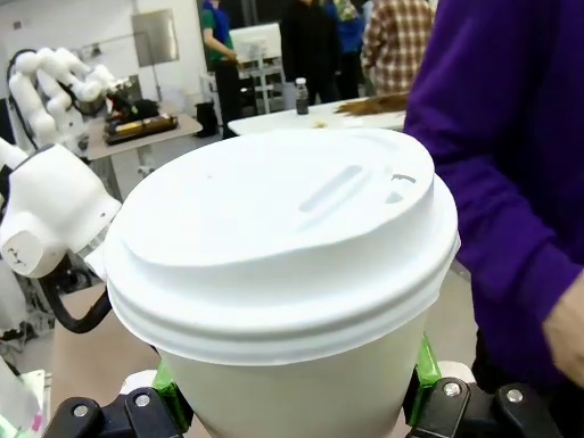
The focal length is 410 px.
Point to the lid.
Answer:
[285,229]

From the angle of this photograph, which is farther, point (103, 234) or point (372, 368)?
point (103, 234)

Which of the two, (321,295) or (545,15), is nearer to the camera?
(321,295)

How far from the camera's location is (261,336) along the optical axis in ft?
0.22

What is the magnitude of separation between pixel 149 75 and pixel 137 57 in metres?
0.30

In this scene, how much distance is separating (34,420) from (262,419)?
0.87 metres

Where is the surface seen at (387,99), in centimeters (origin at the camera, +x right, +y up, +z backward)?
(48.1, 59.7, -198.5)

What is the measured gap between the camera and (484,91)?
15.10 inches

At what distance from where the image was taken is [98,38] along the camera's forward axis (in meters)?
4.59

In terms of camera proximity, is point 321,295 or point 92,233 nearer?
point 321,295

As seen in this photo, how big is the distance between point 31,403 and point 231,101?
12.668ft

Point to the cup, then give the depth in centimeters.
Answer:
(296, 421), 8.7 centimeters

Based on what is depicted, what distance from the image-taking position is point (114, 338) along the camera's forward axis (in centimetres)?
70.4

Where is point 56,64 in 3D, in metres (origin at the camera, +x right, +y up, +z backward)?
(-1.189, 0.798, -1.772)

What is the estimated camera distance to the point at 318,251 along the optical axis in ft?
0.22

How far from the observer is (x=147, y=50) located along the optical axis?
487.8 cm

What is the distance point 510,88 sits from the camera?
14.67 inches

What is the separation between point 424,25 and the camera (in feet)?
7.16

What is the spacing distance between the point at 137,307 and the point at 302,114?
1.96m
